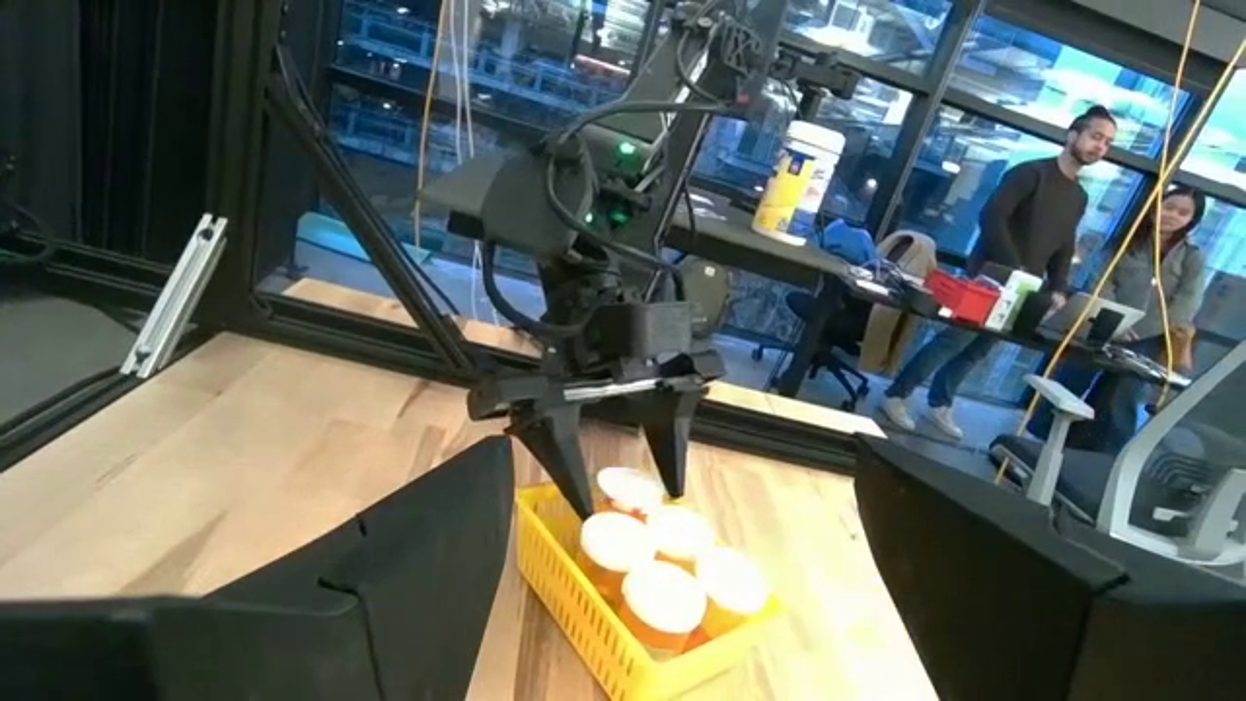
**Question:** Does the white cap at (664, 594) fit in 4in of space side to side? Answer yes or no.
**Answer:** Yes

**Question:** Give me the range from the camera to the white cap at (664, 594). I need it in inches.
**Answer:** Maybe 13.1in.

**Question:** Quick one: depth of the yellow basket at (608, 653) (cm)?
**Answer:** 33.0cm.

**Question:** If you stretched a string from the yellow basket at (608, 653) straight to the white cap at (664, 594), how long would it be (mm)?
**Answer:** Best guess: 42mm.

